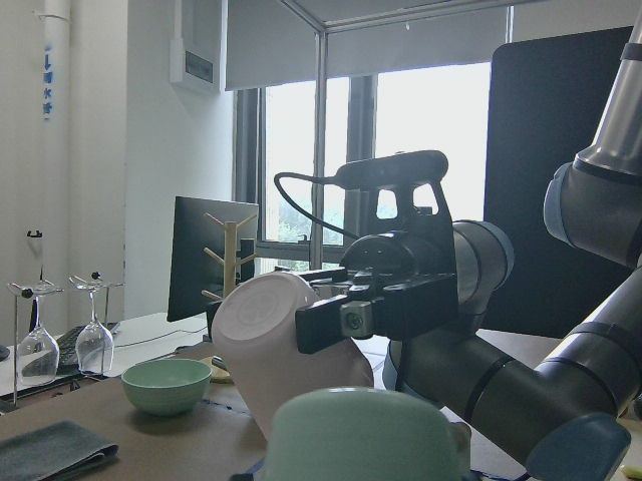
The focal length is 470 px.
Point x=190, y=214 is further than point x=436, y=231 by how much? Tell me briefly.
Depth difference is 0.89 m.
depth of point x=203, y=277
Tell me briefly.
Around 1.31 m.
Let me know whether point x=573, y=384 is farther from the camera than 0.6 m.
No.
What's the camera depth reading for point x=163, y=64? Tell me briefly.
Looks like 2.67 m.
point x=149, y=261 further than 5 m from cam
No.
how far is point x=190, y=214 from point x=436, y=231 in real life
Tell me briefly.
It comes to 0.98 m.
